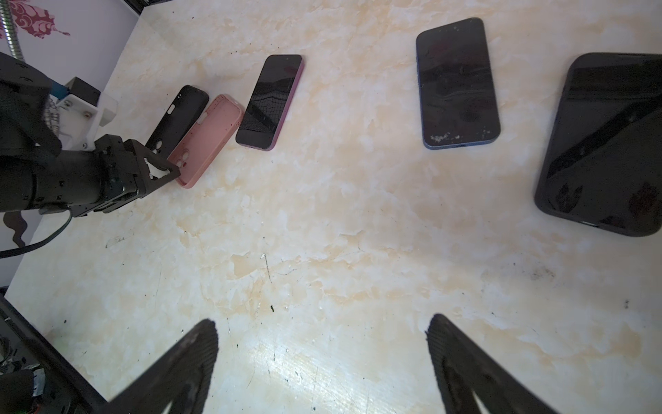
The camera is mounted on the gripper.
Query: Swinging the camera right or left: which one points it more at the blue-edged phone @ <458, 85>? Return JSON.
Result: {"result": "right"}
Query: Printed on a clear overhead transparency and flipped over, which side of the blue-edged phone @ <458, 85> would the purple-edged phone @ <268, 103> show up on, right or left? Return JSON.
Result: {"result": "right"}
